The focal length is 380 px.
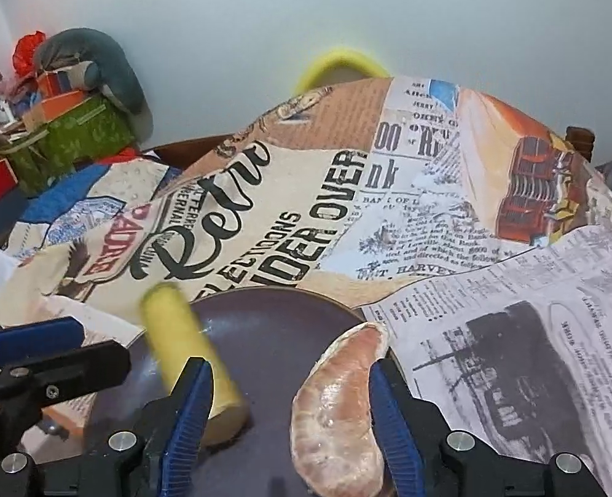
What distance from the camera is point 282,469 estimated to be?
0.173 m

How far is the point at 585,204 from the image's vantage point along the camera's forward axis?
33.2 centimetres

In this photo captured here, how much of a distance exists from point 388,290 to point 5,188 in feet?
3.634

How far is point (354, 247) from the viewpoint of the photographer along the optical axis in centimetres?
33.7

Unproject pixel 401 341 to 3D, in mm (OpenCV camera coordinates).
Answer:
(59, 56, 224)

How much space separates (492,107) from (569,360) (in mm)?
440

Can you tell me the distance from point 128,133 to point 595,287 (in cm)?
178.8

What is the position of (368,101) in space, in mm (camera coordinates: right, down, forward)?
(93, -218, 528)

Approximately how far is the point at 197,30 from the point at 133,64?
0.354 meters

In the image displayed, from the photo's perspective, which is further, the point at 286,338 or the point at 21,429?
the point at 286,338

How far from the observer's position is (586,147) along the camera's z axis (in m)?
0.649

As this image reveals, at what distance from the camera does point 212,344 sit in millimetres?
240

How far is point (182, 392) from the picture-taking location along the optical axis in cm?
9.2

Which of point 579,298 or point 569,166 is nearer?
point 579,298

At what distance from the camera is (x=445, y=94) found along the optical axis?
534mm

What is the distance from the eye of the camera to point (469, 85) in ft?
4.018

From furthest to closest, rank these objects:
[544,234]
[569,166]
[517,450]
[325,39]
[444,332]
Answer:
[325,39] > [569,166] > [544,234] > [444,332] > [517,450]

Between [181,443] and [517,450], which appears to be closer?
[181,443]

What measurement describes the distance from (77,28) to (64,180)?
0.867 metres

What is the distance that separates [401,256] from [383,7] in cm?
118.7

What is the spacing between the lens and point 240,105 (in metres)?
1.475

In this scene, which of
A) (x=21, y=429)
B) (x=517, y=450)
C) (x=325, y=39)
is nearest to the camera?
(x=21, y=429)

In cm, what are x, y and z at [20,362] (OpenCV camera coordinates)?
(-10.0, 3.8, 10.1)
